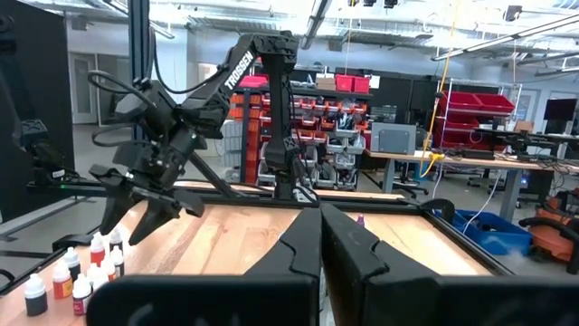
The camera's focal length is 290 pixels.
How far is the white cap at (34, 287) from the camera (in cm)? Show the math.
Physical span ≈ 2.7 cm
Endpoints: (34, 273), (34, 297)
Apparent span = 297 - 273 = 24 px
Distance from the camera = focal length * physical span / apparent span = 290 * 2.7 / 24 = 32.6 cm
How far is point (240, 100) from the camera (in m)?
2.575
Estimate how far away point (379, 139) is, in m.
2.280
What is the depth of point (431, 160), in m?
2.238
